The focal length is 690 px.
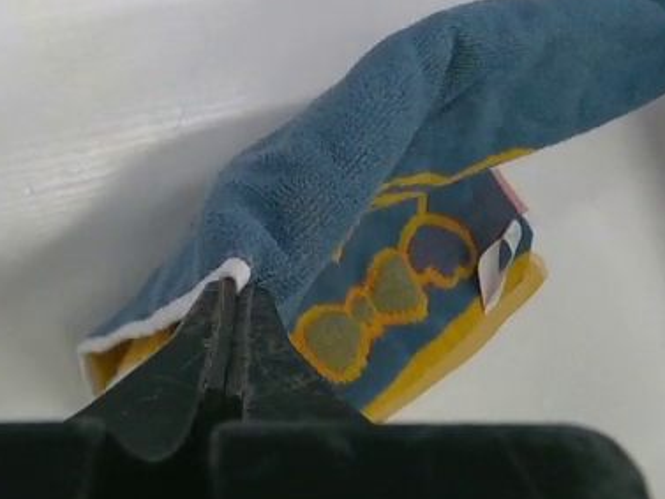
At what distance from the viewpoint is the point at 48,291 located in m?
0.256

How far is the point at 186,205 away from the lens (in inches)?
11.47

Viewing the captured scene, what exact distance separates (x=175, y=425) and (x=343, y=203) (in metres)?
0.113

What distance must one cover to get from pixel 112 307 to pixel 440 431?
0.253m

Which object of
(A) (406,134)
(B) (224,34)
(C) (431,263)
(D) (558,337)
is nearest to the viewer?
(A) (406,134)

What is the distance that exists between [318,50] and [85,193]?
0.138 m

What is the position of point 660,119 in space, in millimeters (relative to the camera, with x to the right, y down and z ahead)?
(230, -92, 504)

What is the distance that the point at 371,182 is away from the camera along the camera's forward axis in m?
0.189

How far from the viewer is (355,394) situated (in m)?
0.314

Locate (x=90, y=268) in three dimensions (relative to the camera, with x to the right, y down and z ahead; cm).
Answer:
(-9.6, 0.8, 26.6)

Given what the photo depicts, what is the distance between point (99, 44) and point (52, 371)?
132mm

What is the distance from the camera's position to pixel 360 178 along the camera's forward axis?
0.608 ft

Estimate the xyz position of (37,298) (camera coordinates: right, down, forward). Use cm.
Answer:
(-11.2, 1.9, 25.4)

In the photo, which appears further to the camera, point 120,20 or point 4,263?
point 120,20

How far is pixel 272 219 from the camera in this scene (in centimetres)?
16.9

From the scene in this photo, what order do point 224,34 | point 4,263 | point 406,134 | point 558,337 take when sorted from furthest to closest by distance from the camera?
point 558,337
point 224,34
point 4,263
point 406,134

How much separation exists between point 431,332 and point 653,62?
154mm

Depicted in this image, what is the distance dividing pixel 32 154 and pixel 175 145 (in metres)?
0.060

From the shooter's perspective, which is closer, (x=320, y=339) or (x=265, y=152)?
(x=265, y=152)

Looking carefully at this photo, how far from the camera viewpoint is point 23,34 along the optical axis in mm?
256

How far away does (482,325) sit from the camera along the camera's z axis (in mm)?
369

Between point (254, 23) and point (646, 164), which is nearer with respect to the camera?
point (254, 23)

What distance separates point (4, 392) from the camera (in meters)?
0.245
